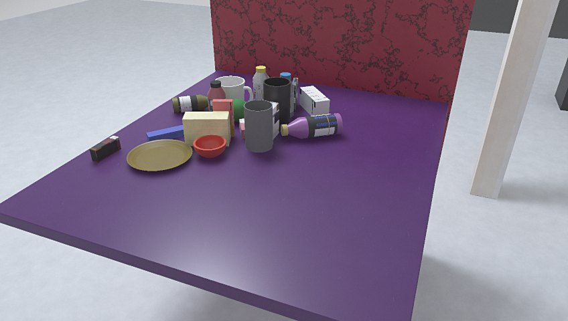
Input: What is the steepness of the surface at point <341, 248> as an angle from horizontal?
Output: 0°
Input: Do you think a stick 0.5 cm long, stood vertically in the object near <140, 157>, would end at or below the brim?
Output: yes
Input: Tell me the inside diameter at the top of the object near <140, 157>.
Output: 15.4 cm
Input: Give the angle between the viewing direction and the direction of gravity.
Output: 60°
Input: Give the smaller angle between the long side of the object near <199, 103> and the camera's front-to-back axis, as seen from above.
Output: 72°
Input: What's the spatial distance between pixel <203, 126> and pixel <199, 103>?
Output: 22.0 cm
